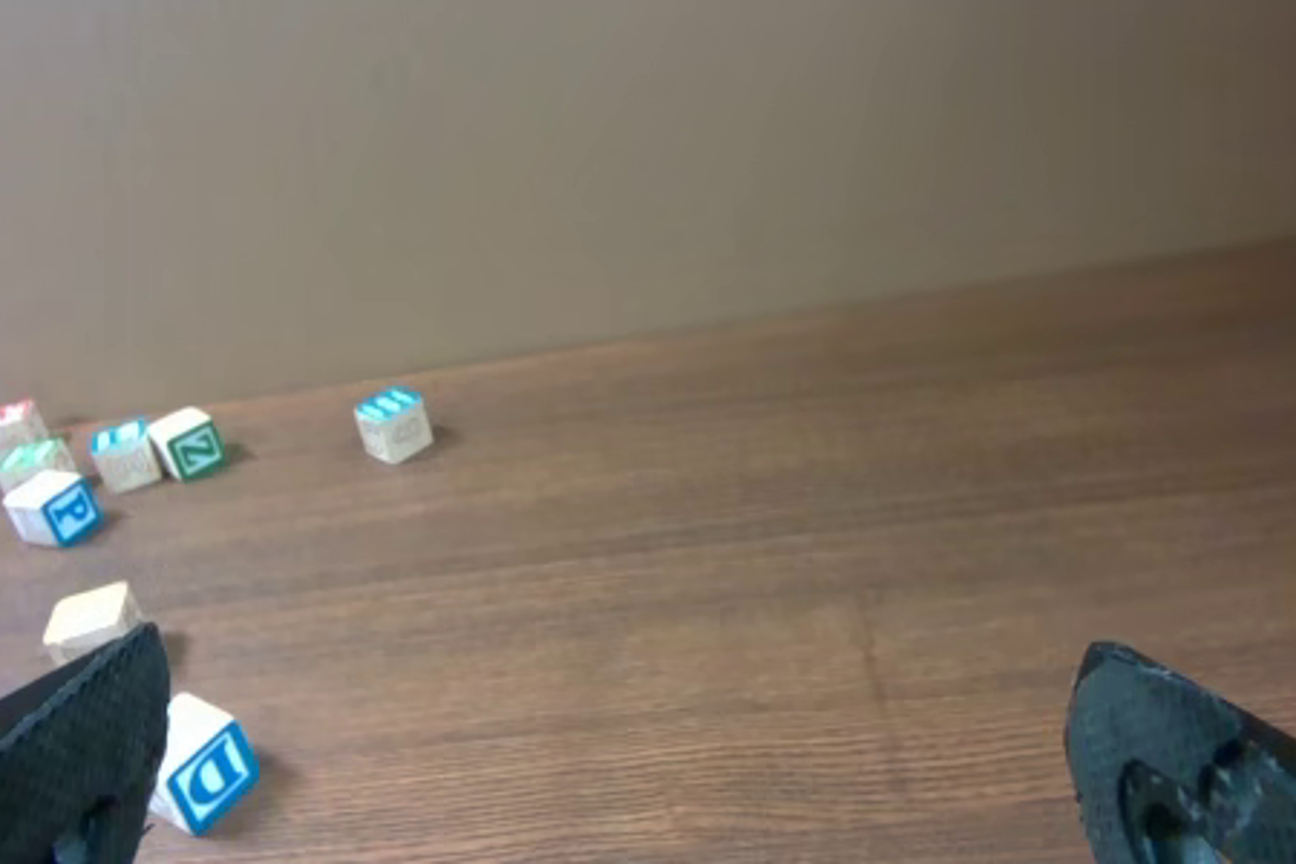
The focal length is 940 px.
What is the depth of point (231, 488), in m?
0.53
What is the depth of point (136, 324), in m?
0.63
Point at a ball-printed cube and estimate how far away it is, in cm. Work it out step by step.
Location: (56, 514)
Edge pixels: (37, 477), (71, 544)
Span in pixels = √((71 − 37)² + (544 − 477)²) = 75 px
Physical span ≈ 4.2 cm
Distance = focal length × physical span / span in pixels = 940 × 4.2 / 75 = 52.6 cm
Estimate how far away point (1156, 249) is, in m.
0.62
